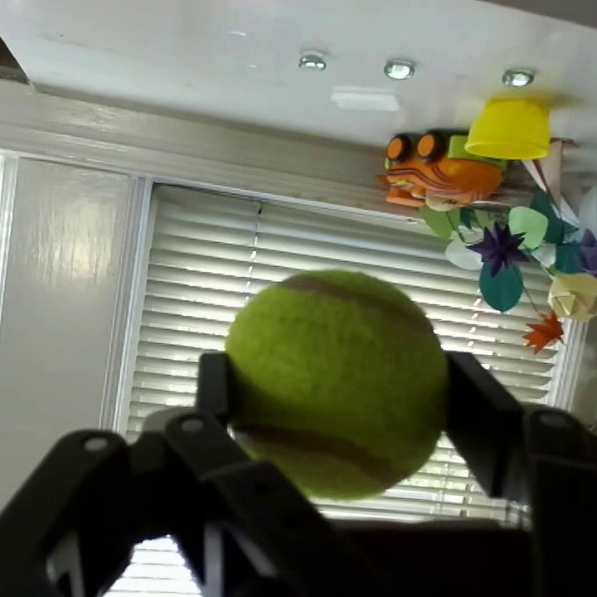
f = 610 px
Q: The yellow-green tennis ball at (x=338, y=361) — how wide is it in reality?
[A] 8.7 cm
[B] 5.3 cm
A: B
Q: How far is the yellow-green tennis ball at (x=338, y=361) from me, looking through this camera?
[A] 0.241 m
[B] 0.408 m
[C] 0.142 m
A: C
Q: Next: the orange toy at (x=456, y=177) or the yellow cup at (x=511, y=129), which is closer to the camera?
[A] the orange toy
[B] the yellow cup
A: B
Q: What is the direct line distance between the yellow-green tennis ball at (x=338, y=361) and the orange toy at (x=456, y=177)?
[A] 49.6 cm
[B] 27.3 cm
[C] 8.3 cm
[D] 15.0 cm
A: A
